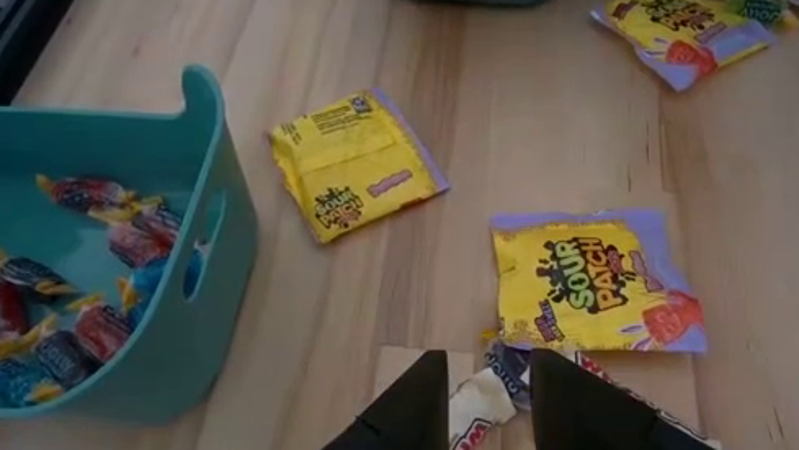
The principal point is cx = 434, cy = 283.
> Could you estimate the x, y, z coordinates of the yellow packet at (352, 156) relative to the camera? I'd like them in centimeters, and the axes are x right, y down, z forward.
-4.2, -6.5, 27.3
